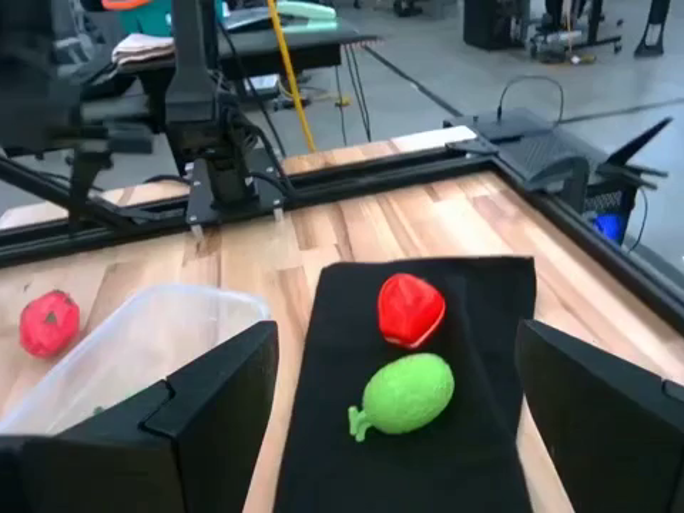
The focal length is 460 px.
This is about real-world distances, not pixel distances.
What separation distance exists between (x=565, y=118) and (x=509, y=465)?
121.91 inches

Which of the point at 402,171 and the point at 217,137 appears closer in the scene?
the point at 217,137

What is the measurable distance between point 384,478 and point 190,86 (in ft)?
1.48

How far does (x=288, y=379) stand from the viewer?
38.9cm

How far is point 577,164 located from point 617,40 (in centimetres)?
455.9

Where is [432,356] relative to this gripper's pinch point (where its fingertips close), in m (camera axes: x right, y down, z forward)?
(0.052, 0.055, 0.231)

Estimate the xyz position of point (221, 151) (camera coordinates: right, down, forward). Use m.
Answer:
(-0.146, -0.128, 0.575)

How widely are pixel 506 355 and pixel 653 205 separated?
206.0 cm

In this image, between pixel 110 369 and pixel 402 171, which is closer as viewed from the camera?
pixel 110 369

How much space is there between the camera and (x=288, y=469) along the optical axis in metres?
0.32

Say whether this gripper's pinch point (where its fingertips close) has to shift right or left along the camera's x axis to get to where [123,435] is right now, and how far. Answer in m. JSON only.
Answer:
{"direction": "left", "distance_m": 0.042}

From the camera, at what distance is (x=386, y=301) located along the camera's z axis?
0.39 m

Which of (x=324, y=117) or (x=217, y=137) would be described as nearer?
(x=217, y=137)

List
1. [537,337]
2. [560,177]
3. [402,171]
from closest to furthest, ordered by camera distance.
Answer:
1. [537,337]
2. [560,177]
3. [402,171]

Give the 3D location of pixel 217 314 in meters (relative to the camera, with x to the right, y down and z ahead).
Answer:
(-0.098, 0.045, 0.369)

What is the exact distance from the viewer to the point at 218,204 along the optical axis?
61.4 centimetres

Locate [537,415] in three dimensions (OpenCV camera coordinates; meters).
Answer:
(0.042, 0.034, 0.096)

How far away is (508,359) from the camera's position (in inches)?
14.58

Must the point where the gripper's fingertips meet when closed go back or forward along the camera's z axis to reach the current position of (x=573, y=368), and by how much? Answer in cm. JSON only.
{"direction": "back", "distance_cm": 2.6}

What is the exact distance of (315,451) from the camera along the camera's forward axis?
324 millimetres

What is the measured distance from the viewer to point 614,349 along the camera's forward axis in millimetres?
371

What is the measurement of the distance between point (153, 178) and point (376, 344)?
1.698ft

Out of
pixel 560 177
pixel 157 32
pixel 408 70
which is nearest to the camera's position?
pixel 560 177

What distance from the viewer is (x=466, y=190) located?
0.62 metres

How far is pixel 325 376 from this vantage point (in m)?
0.38

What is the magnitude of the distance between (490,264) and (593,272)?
0.11 m

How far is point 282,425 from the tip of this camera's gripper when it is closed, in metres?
0.27
